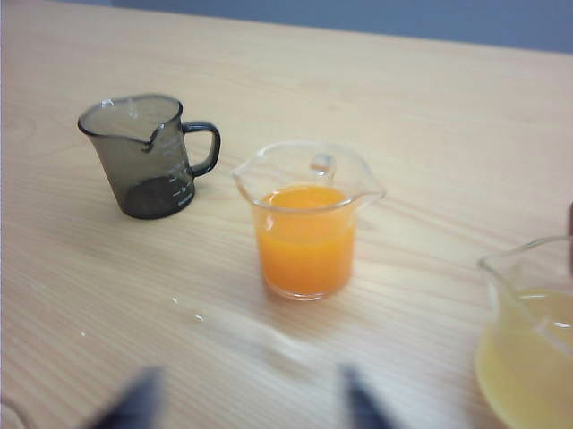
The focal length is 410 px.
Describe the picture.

A smoky grey measuring cup, a clear spouted cup of orange liquid and a partly visible clear cup of pale yellow liquid sit on a light wooden table, with blurry dark gripper tips at the bottom edge.

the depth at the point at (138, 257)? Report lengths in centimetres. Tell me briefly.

The point at (138, 257) sits 23.3 cm from the camera.

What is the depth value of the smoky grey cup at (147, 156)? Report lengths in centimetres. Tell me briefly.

The smoky grey cup at (147, 156) has a depth from the camera of 23.0 cm.

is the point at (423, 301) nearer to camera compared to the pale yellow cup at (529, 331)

no

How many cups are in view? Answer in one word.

Three

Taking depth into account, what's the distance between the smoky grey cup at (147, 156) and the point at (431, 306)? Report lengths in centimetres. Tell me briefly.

From the smoky grey cup at (147, 156) to the point at (431, 306) it is 17.1 cm.

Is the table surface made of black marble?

No, the table has a light wood-like surface.

